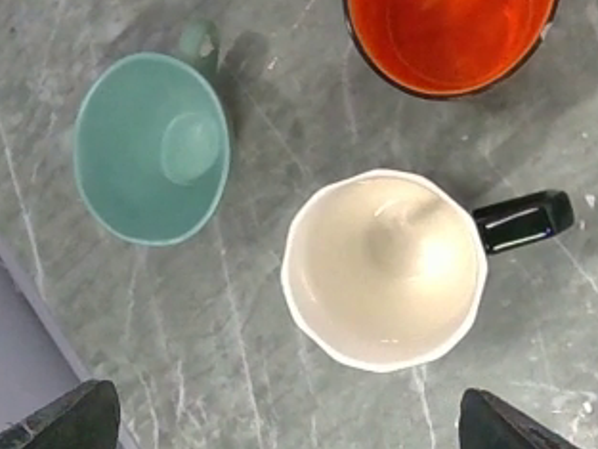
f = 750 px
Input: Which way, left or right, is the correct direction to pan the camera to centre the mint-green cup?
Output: left
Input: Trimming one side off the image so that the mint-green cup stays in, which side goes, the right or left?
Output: right
